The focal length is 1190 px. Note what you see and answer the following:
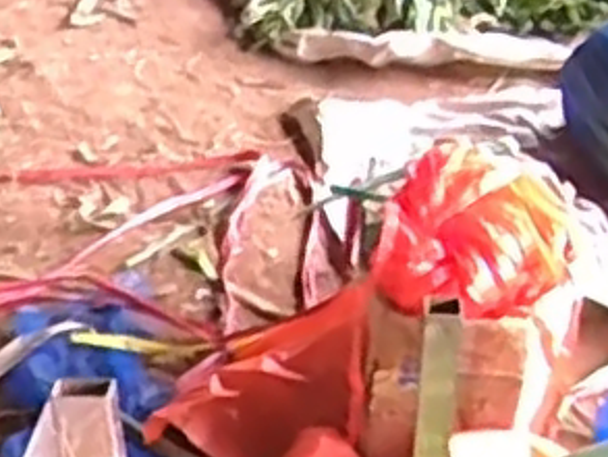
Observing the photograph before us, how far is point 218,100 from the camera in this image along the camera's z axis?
80.63 inches

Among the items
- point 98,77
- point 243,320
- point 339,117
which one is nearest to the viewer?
point 243,320

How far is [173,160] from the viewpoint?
1859 mm

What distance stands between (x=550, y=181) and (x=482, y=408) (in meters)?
0.254

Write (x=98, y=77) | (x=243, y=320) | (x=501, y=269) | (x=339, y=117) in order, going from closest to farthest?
1. (x=501, y=269)
2. (x=243, y=320)
3. (x=339, y=117)
4. (x=98, y=77)

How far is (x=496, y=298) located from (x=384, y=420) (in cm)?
17.6

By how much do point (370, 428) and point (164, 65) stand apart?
114.0 cm

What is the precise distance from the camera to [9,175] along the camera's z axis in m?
1.787

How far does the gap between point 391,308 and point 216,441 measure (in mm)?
264

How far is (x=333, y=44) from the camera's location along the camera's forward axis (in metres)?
2.151

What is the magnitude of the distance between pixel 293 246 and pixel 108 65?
70.1 cm

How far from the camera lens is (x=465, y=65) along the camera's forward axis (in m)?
2.250

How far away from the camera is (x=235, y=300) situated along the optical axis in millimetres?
1535

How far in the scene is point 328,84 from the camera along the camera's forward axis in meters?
2.105

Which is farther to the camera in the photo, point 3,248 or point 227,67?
point 227,67

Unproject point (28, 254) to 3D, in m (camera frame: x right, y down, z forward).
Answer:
(-0.360, 0.034, 1.616)

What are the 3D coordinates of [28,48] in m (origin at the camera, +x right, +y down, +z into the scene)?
(-0.496, -0.325, 2.228)

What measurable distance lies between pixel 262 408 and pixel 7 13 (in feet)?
4.378

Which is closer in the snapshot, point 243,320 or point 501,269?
point 501,269

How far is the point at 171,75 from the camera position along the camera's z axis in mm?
2130

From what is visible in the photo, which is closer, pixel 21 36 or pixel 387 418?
pixel 387 418

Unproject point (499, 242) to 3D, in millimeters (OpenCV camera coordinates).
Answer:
(181, 13, 1101)

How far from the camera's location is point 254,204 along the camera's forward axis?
68.25 inches
